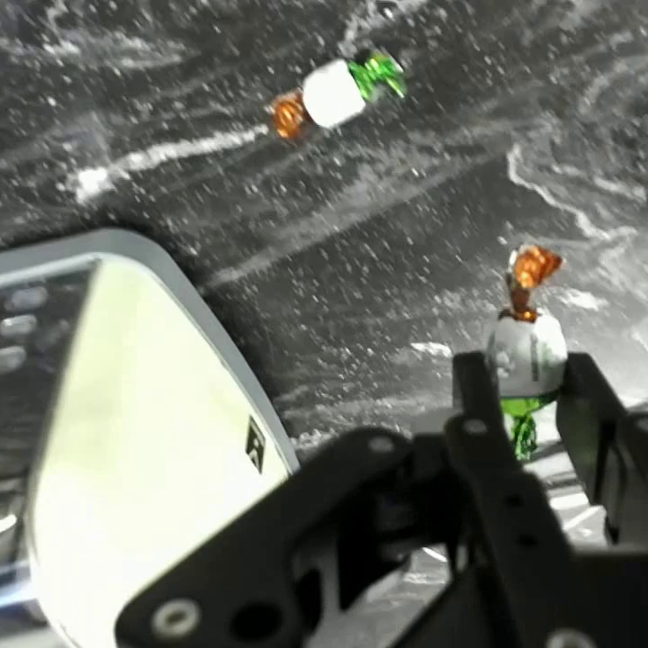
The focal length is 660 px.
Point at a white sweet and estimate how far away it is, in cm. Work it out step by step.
Location: (334, 102)
Endpoints: (304, 107), (355, 84)
Apparent span = √((355 − 304)² + (107 − 84)²) = 56 px
True span ≈ 2.2 cm
Distance from the camera = focal length × true span / apparent span = 660 × 2.2 / 56 = 25.9 cm
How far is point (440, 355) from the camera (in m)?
0.393
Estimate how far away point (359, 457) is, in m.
0.115
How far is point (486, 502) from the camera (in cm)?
9.7
